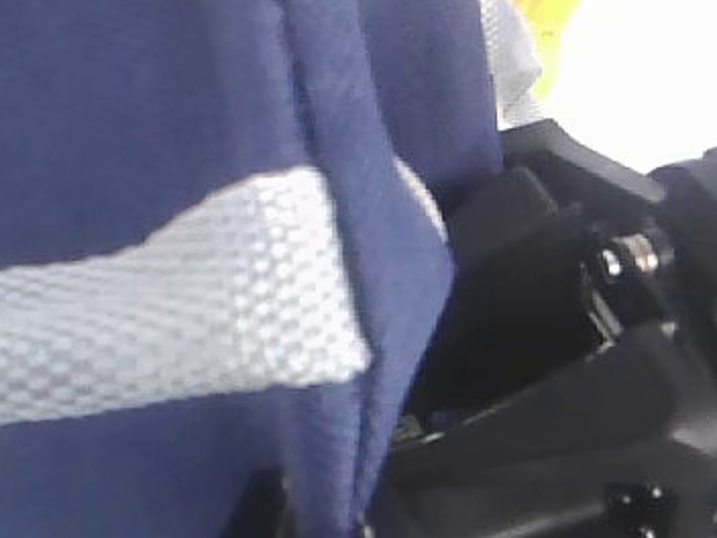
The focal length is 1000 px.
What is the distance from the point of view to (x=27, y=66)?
0.114 metres

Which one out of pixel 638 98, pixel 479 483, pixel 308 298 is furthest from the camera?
pixel 638 98

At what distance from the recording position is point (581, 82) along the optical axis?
1.806 feet

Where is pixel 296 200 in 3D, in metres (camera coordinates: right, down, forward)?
(-0.006, -0.007, 0.100)

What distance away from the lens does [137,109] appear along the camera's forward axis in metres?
0.110

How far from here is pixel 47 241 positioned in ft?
0.385

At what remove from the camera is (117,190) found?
11.3 centimetres

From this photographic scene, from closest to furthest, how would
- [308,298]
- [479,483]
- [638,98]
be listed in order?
1. [308,298]
2. [479,483]
3. [638,98]

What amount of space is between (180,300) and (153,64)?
2.7 centimetres

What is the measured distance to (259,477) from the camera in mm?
109

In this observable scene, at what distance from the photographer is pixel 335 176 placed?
10.2 cm

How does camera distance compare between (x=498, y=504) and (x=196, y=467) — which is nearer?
(x=196, y=467)

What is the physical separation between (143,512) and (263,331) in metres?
0.033

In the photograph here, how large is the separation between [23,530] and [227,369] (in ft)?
0.143

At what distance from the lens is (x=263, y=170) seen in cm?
10.2

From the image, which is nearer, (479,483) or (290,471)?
(290,471)

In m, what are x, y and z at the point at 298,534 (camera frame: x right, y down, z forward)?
(-0.006, 0.027, 0.102)

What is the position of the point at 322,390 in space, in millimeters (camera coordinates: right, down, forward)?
(-4, 12, 99)

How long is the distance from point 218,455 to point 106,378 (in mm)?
16

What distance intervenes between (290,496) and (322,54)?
0.150 feet

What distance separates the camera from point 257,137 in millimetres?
102

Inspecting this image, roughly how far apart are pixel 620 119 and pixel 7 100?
1.601ft

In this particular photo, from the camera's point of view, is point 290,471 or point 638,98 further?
point 638,98
